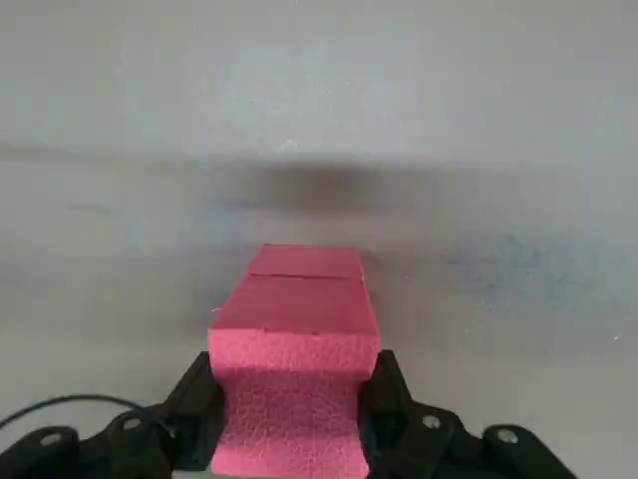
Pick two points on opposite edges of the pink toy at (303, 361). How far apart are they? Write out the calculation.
Physical size ≈ 5.2 cm
Edge pixels: (210, 359), (374, 364)
Size in pixels = √((374 - 210)² + (364 - 359)²) = 164 px
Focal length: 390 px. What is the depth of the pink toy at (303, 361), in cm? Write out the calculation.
Distance = focal length · physical size / size in pixels = 390 · 5.2 / 164 = 12.4 cm
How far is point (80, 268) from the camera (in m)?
0.255
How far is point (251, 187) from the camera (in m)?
0.241
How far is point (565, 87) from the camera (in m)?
0.226
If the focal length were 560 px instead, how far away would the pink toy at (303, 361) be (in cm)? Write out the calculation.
Distance = focal length · physical size / size in pixels = 560 · 5.2 / 164 = 17.8 cm
